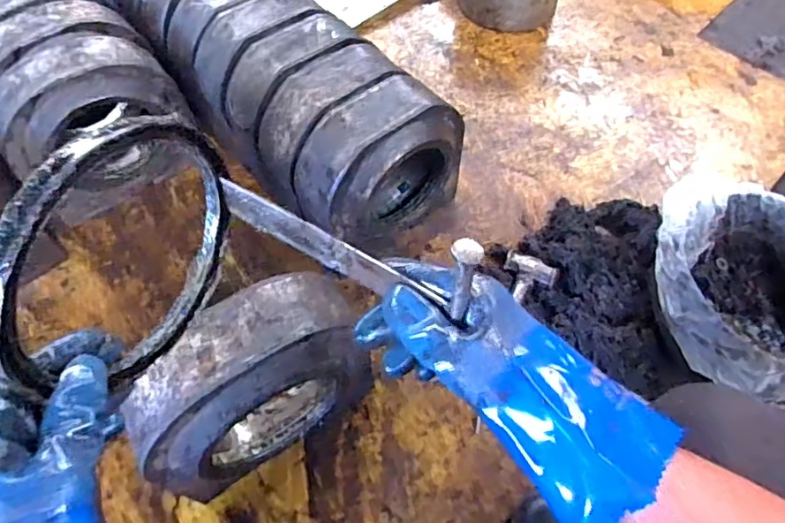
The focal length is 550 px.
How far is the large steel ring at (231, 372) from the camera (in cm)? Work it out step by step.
Endpoints: (135, 462), (356, 312)
True size ≈ 35.9 cm
Size in pixels = √((356 − 135)² + (462 − 312)²) = 267 px
Depth = focal length × true size ÷ size in pixels = 550 × 35.9 ÷ 267 = 74.0 cm
